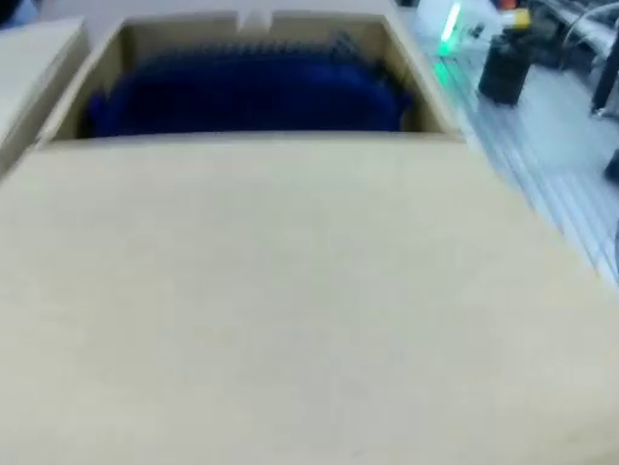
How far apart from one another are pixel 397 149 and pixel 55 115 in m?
0.193

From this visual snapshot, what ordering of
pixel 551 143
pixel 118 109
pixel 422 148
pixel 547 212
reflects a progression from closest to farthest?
pixel 422 148 < pixel 118 109 < pixel 547 212 < pixel 551 143

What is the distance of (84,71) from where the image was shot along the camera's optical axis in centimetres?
25.2

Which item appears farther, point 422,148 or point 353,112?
point 353,112

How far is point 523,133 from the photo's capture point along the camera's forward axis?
65.5cm

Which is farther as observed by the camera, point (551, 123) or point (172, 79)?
point (551, 123)

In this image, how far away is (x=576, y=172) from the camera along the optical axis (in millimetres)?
598

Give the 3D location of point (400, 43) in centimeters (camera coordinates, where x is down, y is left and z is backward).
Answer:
(-14.1, -6.9, -30.7)

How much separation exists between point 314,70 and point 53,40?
207 mm

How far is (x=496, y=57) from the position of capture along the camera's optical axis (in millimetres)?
673

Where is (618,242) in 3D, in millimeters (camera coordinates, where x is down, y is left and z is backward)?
(12, -417, -495)

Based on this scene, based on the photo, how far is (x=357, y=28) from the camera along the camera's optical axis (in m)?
0.352

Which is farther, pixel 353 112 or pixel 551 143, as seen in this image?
pixel 551 143

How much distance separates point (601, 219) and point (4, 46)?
0.718 metres

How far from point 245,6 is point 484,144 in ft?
1.318

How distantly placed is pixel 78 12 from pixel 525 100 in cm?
78.4

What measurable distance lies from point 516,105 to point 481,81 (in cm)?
7.6

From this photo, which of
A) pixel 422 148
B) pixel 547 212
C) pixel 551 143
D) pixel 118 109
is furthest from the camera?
pixel 551 143

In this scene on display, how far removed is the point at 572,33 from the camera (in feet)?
2.791

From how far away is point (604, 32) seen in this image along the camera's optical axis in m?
0.805

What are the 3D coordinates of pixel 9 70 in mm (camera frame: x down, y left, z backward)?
(-119, 216, -253)

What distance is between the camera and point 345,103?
10.86 inches

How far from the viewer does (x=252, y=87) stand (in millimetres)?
274
